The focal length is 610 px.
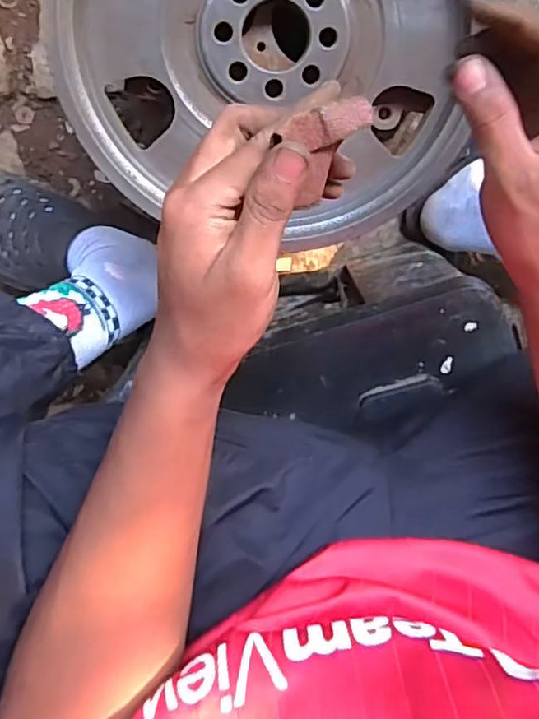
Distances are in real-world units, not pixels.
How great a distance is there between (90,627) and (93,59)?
0.35 m

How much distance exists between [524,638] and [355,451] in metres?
0.14

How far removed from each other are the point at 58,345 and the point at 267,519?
22.4cm

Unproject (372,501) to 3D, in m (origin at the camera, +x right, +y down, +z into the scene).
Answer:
(0.069, 0.086, 0.435)

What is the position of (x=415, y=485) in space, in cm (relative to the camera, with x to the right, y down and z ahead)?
(9.8, 7.7, 43.6)

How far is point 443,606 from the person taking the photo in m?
0.37

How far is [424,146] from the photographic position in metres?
0.43

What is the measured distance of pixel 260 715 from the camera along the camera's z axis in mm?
321

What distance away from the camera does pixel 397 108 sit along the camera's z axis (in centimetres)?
45.2

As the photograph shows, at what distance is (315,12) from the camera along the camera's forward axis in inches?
15.55

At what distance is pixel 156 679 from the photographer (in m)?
0.35

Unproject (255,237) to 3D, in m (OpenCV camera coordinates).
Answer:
(-0.006, -0.056, 0.264)

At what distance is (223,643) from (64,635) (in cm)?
7.8

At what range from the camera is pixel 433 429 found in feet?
1.51

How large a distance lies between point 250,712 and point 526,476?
0.21 m

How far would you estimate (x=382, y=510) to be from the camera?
431 mm

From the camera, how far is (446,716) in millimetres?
287
